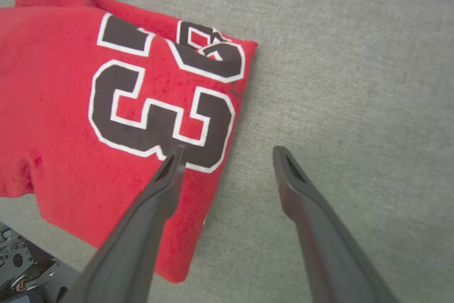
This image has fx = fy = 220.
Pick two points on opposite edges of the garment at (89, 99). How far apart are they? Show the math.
Actual span ≈ 15.6 cm
Edge pixels: (46, 220), (124, 3)
Span in pixels = √((124 - 46)² + (220 - 3)²) = 231 px
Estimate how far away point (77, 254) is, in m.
0.174
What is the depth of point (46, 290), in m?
0.415
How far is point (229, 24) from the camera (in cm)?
15.2
